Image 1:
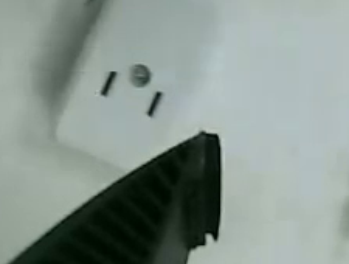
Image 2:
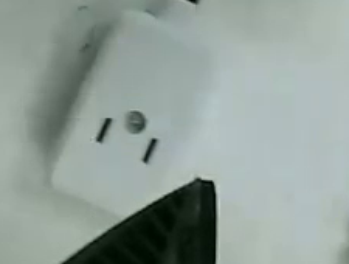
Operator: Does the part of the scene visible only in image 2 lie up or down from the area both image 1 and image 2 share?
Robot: up
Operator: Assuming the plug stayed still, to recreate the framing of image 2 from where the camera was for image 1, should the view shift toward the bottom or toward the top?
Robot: toward the top
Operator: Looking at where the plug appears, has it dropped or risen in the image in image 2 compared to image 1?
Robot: dropped
